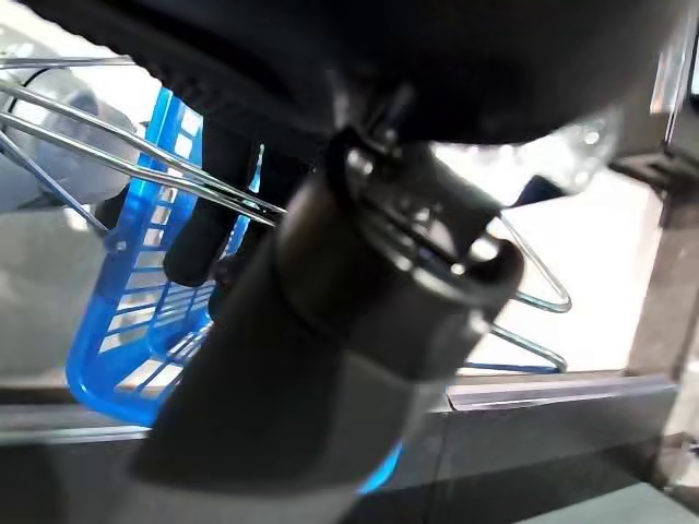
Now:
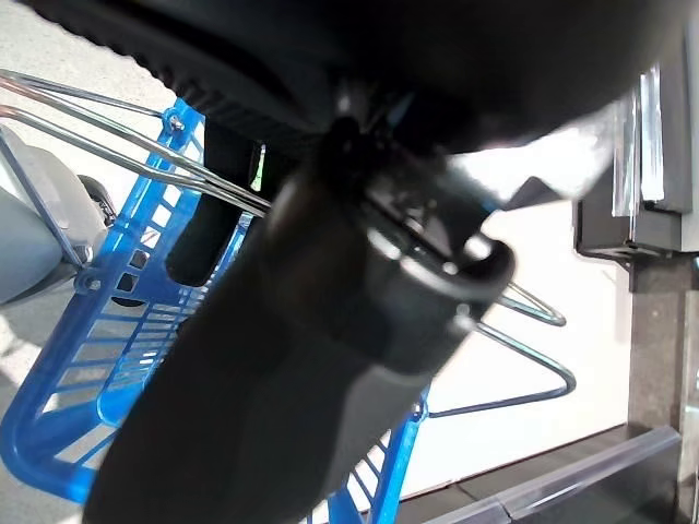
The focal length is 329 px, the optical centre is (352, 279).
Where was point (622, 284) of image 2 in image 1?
[651, 216]
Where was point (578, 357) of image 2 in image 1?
[578, 284]
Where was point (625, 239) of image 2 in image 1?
[659, 140]
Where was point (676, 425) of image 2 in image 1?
[677, 377]
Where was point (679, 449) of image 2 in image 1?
[673, 401]
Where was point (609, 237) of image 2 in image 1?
[643, 141]
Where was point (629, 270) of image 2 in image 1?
[664, 201]
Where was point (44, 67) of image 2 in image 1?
out of view
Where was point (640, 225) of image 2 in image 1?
[682, 127]
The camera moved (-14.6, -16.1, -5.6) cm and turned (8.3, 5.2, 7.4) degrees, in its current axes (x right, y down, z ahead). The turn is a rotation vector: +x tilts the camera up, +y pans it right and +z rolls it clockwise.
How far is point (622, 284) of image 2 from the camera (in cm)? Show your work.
In image 1: (651, 216)
Lens distortion: small
With the camera's turn undone = (651, 216) rotated by (-8.3, -5.2, -7.4) degrees = (588, 235)
Parallax in y = 235 - 284 = -49 px
Pixels from centre = 235 - 279 = -44 px
Depth = (focal length × move down - pixels from centre × move ahead) / parallax = (329 × (-16.1) - (-44) × (-5.6)) / (-49) = (-5296.9 - 246.4) / (-49) = -5543.3 / (-49) = 113.1 cm
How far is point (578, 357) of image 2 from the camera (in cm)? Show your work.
In image 1: (578, 284)
Lens distortion: small
With the camera's turn undone = (578, 284) rotated by (-8.3, -5.2, -7.4) degrees = (540, 304)
Parallax in y = 304 - 357 = -53 px
Pixels from centre = 304 - 279 = 25 px
Depth = (focal length × move down - pixels from centre × move ahead) / parallax = (329 × (-16.1) - 25 × (-5.6)) / (-53) = (-5296.9 - (-140)) / (-53) = -5156.9 / (-53) = 97.3 cm
